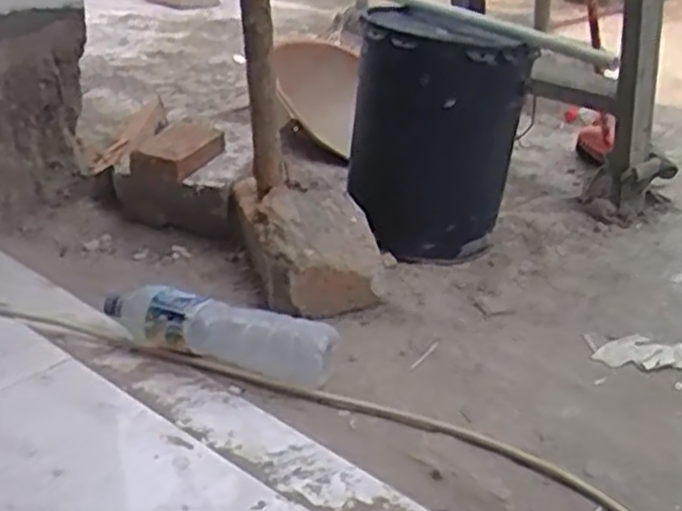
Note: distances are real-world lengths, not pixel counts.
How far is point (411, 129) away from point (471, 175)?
0.400 feet

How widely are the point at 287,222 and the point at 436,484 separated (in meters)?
0.459

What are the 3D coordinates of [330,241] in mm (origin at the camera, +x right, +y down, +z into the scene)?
(-14, -20, 1181)

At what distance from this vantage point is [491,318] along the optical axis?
1.172 metres

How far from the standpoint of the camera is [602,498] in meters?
0.848

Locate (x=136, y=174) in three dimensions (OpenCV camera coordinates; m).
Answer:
(-0.344, -0.138, 1.379)

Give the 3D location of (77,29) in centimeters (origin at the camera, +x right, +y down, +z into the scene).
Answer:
(-45.9, -39.4, 142.3)

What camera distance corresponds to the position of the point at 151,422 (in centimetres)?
94.3

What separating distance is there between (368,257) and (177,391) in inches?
13.37

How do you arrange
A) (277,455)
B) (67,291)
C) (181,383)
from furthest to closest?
(67,291) → (181,383) → (277,455)

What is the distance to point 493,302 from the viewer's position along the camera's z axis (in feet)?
3.906

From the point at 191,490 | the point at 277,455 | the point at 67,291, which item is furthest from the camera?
the point at 67,291

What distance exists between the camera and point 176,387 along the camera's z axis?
40.51 inches

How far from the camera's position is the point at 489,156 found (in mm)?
1343

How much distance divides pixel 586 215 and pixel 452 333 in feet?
1.808

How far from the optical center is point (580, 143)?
196.3 centimetres

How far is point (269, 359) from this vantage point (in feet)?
3.386

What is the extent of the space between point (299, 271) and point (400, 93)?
0.356 meters

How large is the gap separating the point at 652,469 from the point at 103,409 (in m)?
0.628

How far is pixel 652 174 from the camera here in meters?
1.505

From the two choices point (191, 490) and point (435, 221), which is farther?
point (435, 221)

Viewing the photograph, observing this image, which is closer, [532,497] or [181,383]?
[532,497]

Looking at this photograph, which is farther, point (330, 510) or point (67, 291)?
point (67, 291)
